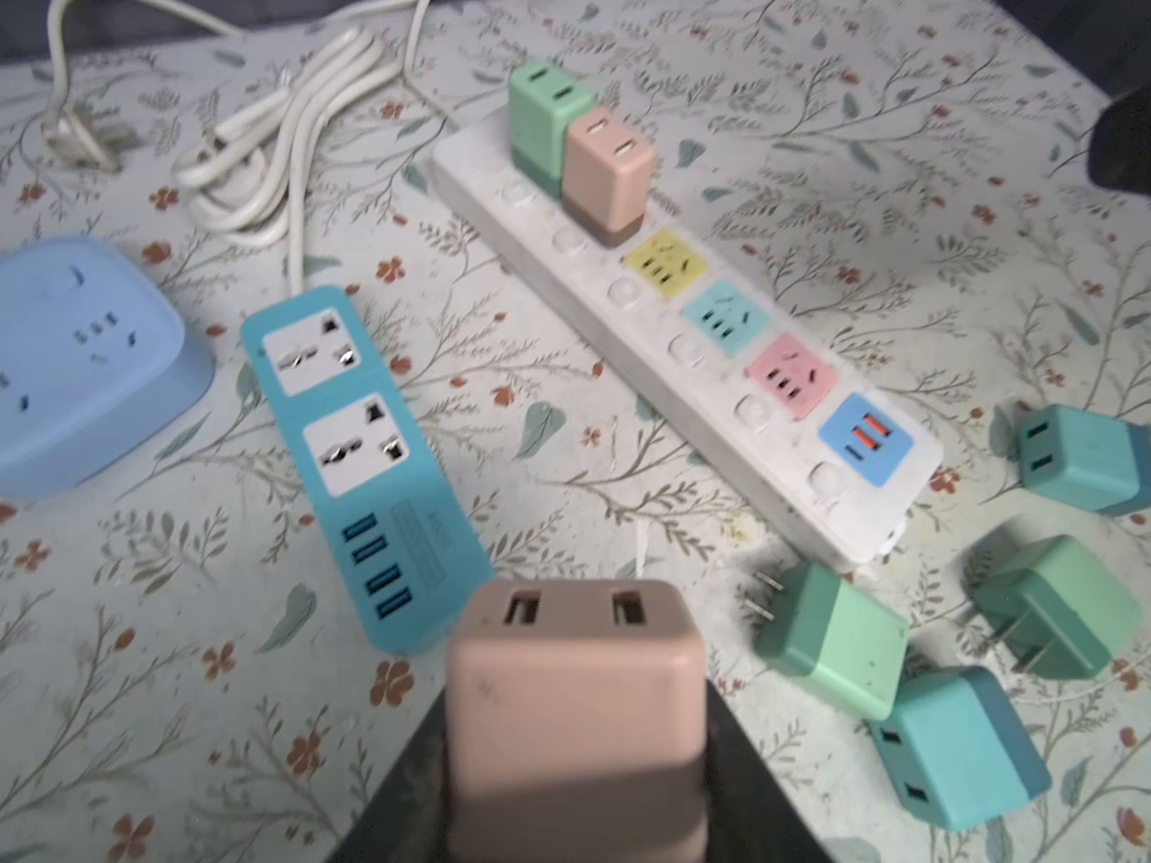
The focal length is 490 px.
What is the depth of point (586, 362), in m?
0.262
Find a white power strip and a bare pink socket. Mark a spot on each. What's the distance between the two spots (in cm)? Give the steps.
White power strip: pixel (778, 411), depth ≈ 22.4 cm
Bare pink socket: pixel (572, 687), depth ≈ 7.1 cm
Offset in the image plane ≈ 10.4 cm
Depth offset = 22.4 - 7.1 = 15.3 cm
Straight-line distance = √(offset in the image plane² + depth offset²) = √(10.4² + 15.3²) = 18.5 cm
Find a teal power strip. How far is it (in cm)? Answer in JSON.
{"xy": [409, 552], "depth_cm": 18.5}
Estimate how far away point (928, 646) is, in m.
0.216
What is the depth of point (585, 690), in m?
0.071
